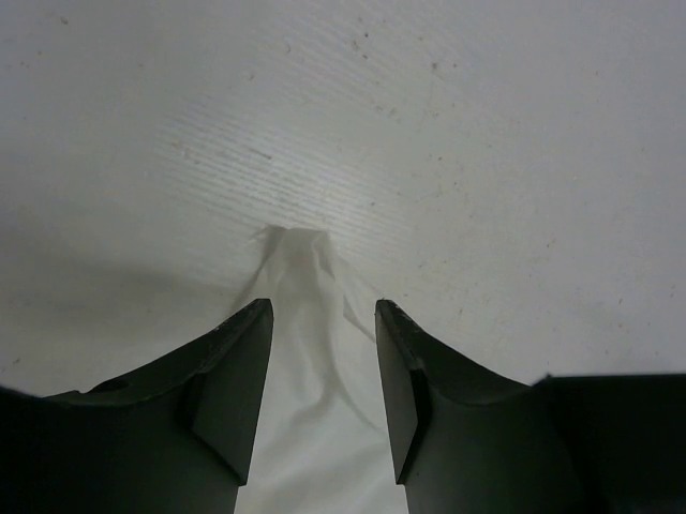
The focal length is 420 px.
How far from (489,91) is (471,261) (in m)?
0.093

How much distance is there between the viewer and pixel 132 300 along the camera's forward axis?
15.8cm

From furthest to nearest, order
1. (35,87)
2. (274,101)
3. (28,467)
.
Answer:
(274,101) → (35,87) → (28,467)

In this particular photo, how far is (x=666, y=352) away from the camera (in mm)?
366

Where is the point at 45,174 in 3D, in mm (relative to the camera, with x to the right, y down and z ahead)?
(-98, -30, 139)

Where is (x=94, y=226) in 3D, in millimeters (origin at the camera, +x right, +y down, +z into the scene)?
(-86, -13, 148)

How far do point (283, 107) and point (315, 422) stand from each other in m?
0.147

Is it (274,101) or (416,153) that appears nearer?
(274,101)

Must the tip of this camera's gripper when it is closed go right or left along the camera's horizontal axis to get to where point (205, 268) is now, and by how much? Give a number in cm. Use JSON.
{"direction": "left", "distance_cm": 4.8}

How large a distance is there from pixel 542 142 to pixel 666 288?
0.672 ft

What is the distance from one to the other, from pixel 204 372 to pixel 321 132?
0.420 ft

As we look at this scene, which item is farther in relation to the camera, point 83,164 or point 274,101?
point 274,101

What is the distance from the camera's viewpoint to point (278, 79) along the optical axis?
0.559 ft

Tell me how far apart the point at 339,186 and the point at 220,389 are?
120 mm

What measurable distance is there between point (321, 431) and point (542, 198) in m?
0.190

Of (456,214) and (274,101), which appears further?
(456,214)

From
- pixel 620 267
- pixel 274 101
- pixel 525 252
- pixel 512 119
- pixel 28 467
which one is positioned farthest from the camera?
pixel 620 267

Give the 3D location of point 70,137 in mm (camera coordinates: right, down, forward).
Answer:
(-90, -43, 141)

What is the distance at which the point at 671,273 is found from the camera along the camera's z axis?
0.347 metres

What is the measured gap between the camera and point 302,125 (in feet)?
0.585

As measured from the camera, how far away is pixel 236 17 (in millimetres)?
159

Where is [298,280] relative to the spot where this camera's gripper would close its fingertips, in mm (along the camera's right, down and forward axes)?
(-12, -9, 39)

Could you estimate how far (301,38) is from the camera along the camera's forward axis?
17.2 centimetres

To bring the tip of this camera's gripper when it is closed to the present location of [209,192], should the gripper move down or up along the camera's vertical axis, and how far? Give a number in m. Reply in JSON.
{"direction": "up", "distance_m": 0.045}

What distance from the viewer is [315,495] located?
0.212 metres

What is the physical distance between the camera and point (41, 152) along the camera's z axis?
0.453ft

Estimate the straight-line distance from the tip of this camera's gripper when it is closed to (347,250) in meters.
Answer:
0.055
